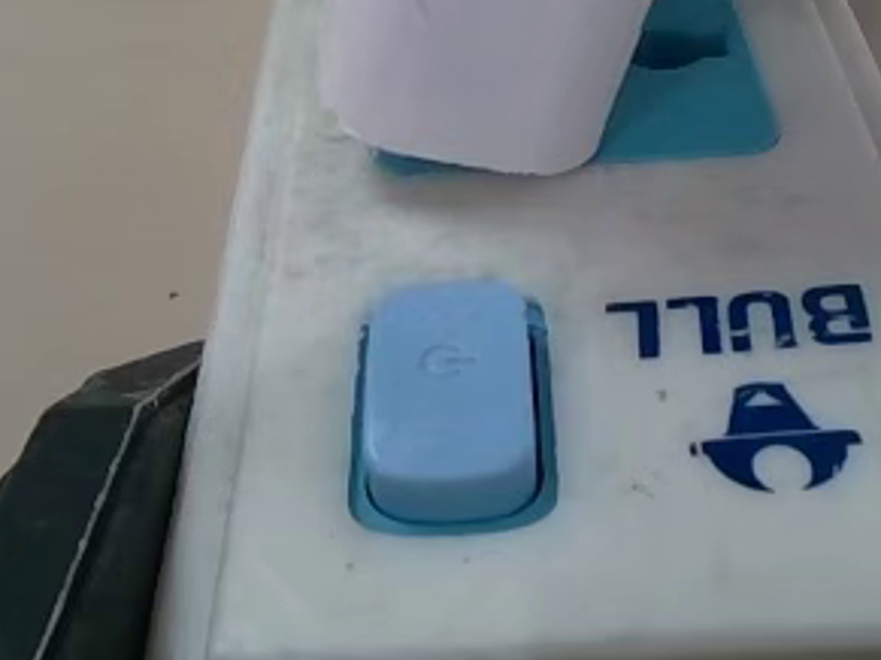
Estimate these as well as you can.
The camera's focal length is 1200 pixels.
Input: Hey, how wide's the blue switch at pixel (452, 410)?
Output: 1.2 cm.
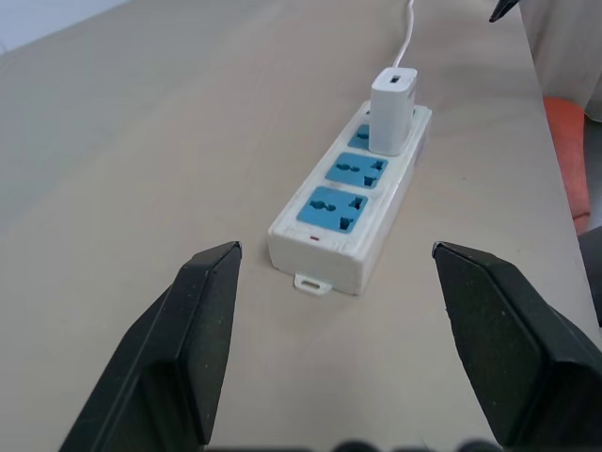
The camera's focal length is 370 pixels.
Input: Hey, how wide's the charger at pixel (393, 87)?
Output: 2.7 cm.
